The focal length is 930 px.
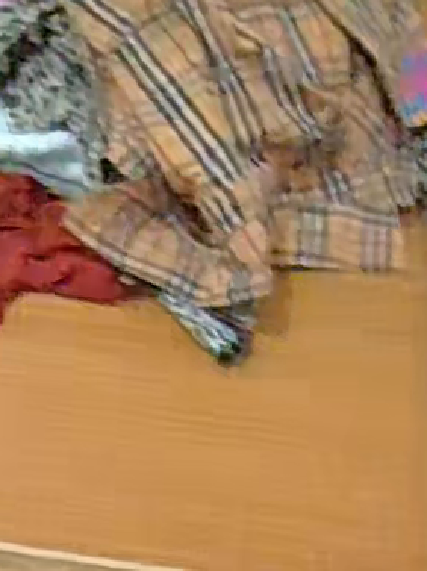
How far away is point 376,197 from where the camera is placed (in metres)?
0.775

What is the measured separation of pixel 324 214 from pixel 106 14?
8.88 inches

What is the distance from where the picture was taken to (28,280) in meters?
0.686

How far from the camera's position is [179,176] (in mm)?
672

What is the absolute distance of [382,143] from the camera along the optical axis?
2.619 ft

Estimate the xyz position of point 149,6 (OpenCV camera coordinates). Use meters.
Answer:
(-0.048, -0.203, 0.712)

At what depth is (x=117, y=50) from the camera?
0.713 meters

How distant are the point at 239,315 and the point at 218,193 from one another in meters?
0.091

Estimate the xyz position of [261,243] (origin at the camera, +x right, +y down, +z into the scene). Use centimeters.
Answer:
(3.2, -2.8, 64.9)

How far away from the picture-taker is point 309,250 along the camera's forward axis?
75.3cm

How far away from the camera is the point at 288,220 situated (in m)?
0.753

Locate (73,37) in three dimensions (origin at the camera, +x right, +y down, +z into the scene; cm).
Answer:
(-10.7, -18.8, 73.4)

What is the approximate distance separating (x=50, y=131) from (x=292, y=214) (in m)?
0.205

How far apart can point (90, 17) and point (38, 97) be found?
0.080 metres

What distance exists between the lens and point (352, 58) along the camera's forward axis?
77.0 cm

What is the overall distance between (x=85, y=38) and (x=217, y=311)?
0.753ft

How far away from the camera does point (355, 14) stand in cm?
78.7

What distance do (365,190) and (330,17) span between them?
13.8 centimetres
